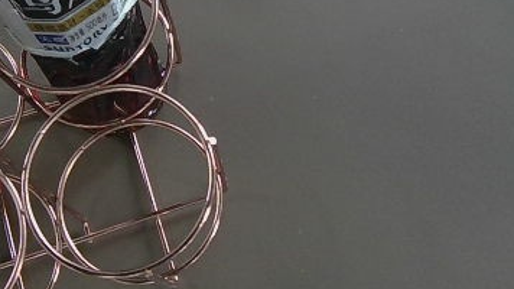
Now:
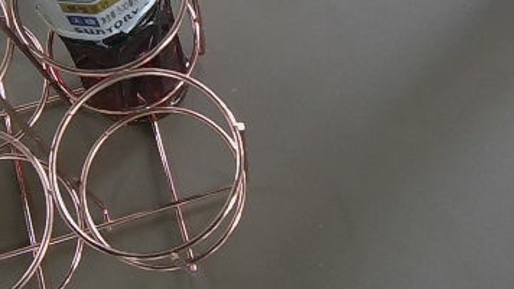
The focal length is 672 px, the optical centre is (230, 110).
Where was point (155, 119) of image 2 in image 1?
[132, 130]
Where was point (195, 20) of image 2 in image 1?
[169, 31]
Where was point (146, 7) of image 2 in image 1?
[116, 23]
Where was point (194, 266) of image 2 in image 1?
[175, 277]
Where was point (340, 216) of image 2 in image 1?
[320, 222]
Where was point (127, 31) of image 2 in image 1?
[97, 46]
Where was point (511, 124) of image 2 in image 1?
[489, 126]
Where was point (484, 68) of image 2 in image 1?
[461, 70]
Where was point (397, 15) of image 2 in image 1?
[374, 18]
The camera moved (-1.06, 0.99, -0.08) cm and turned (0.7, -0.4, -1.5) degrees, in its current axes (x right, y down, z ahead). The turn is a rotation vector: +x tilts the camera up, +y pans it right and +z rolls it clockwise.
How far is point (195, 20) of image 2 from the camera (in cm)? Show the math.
Match in image 1: (169, 31)
Lens distortion: small
Corrected for the turn = (169, 31) rotated by (-0.7, 0.4, 1.5) degrees = (176, 38)
Parallax in x = 176 − 195 = -19 px
Pixels from centre = 176 − 230 = -54 px
Depth = (focal length × move right − pixels from centre × move ahead) ÷ parallax = (672 × (-1.06) − (-54) × (-0.08)) ÷ (-19) = (-712.32 − 4.32) ÷ (-19) = -716.64 ÷ (-19) = 37.7 cm
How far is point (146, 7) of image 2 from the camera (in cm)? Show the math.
Match in image 1: (116, 23)
Lens distortion: small
Corrected for the turn = (116, 23) rotated by (-0.7, 0.4, 1.5) degrees = (123, 29)
Parallax in x = 123 − 146 = -23 px
Pixels from centre = 123 − 230 = -107 px
Depth = (focal length × move right − pixels from centre × move ahead) ÷ parallax = (672 × (-1.06) − (-107) × (-0.08)) ÷ (-23) = (-712.32 − 8.56) ÷ (-23) = -720.88 ÷ (-23) = 31.3 cm
